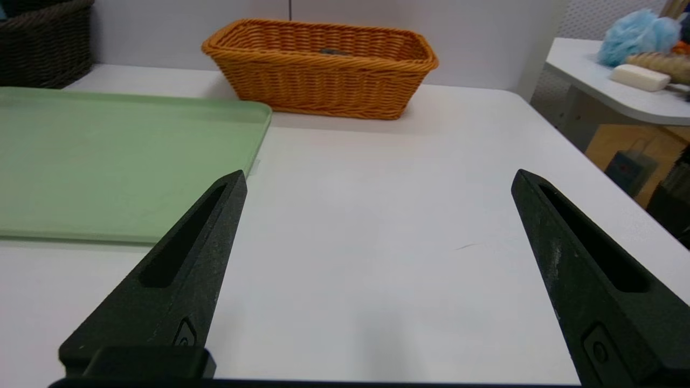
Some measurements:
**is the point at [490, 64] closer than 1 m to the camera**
yes

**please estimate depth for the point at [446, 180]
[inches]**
14.5 in

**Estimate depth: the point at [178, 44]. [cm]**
58.2 cm

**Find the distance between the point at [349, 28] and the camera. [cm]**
55.0 cm

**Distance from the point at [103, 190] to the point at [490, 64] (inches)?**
23.2 in

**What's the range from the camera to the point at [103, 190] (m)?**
0.311 m

